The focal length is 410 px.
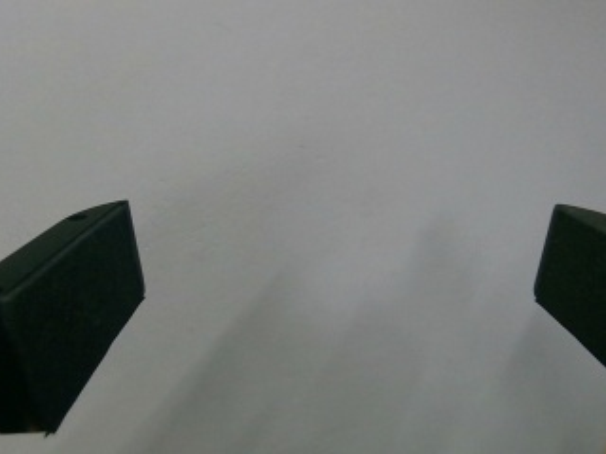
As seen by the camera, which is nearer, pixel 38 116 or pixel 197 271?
pixel 197 271

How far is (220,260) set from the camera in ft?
0.48

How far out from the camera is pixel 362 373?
124mm

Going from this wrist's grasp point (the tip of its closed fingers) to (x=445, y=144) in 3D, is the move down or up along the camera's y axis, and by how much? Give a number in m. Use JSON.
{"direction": "up", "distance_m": 0.028}

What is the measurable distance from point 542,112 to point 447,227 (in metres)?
0.07

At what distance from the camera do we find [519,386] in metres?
0.12

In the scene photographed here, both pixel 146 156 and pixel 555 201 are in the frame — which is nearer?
pixel 555 201

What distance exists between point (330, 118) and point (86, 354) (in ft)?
0.42

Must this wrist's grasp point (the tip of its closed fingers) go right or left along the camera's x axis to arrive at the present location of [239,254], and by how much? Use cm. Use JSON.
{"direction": "left", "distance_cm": 2.9}

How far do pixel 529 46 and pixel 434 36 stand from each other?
0.04 metres

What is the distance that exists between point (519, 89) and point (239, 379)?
160mm

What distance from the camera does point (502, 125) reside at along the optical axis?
16.3 centimetres

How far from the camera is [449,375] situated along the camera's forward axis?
122mm

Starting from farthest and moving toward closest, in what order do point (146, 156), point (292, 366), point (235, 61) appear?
1. point (235, 61)
2. point (146, 156)
3. point (292, 366)

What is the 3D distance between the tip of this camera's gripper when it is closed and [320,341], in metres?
0.05

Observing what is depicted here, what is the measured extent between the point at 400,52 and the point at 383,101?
3.2 centimetres

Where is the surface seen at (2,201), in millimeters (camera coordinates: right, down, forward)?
(-120, -10, 165)

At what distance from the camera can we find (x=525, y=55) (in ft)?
0.59

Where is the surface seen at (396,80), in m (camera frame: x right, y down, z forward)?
(0.041, -0.064, 0.179)

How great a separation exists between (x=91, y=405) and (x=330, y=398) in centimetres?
7.3

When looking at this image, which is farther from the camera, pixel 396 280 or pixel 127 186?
pixel 127 186

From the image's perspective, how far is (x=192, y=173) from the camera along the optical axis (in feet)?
0.54

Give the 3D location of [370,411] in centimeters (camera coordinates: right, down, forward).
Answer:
(2.0, 5.4, 11.9)

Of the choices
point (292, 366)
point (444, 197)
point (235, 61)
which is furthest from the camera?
point (235, 61)

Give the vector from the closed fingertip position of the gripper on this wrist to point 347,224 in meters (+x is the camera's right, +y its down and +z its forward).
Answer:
(0.009, 0.004, 0.041)

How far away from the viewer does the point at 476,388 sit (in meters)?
0.12

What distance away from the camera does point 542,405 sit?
0.382 ft
